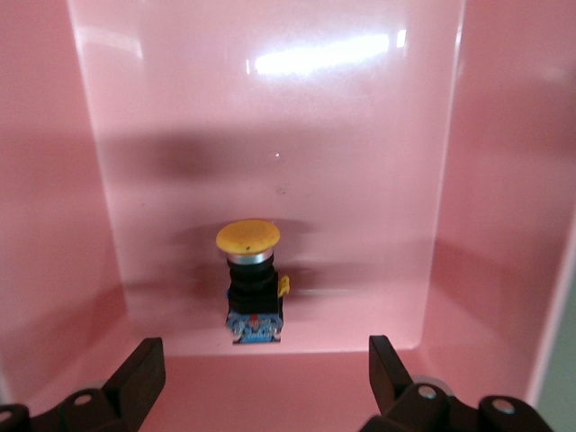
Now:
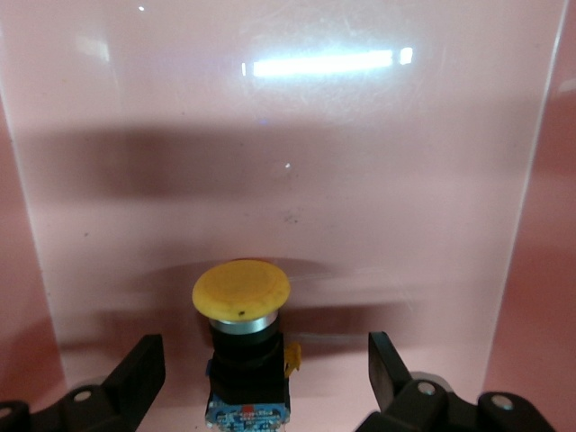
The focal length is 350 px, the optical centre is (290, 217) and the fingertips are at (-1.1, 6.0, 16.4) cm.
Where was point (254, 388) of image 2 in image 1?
[258, 303]
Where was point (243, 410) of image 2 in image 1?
[251, 319]
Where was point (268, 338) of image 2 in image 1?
[266, 268]
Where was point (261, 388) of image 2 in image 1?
[262, 302]
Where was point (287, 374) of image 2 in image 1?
[280, 295]
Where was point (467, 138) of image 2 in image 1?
[399, 133]
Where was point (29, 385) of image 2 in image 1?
[104, 318]
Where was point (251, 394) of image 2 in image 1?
[256, 306]
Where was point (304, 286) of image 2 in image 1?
[291, 238]
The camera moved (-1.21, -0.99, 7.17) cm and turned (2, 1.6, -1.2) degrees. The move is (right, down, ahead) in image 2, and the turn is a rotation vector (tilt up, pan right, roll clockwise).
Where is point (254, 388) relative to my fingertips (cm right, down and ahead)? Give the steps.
In image 1: (258, 303)
Lens distortion: small
Corrected for the turn = (258, 303) rotated by (-2, -1.6, 1.2) degrees = (246, 316)
Shift in y = 316 - 388 = -72 px
Pixels from centre = 316 - 217 = 99 px
Depth = (focal length × move down - pixels from centre × move ahead) / shift = (350 × (-0.99) - 99 × 7.17) / (-72) = (-346.5 - 709.83) / (-72) = -1056.33 / (-72) = 14.7 cm
Right of the camera = (x - centre x) × depth / focal length = (254 - 290) × 14.7 / 350 = -1.5 cm
Down from the camera = (y - centre y) × depth / focal length = (388 - 217) × 14.7 / 350 = 7.2 cm
From the fingertips = (right, down, depth) - fingertips = (-1.5, 7.2, 14.7) - (-1.1, 6.0, 16.4) = (-0.4, 1.2, -1.7) cm
Between the fingers? maybe
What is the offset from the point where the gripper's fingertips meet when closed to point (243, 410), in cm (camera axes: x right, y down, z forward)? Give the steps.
In image 1: (251, 319)
Lens distortion: small
Corrected for the turn = (251, 319) rotated by (-2, -1.6, 1.2) degrees = (238, 332)
Shift in y = 332 - 410 = -78 px
Pixels from centre = 332 - 217 = 115 px
Depth = (focal length × move down - pixels from centre × move ahead) / shift = (350 × (-0.99) - 115 × 7.17) / (-78) = (-346.5 - 824.55) / (-78) = -1171.05 / (-78) = 15.0 cm
Right of the camera = (x - centre x) × depth / focal length = (243 - 290) × 15.0 / 350 = -2.0 cm
Down from the camera = (y - centre y) × depth / focal length = (410 - 217) × 15.0 / 350 = 8.3 cm
From the fingertips = (right, down, depth) - fingertips = (-2.0, 8.3, 15.0) - (-1.1, 6.0, 16.4) = (-0.9, 2.3, -1.4) cm
Between the fingers? no
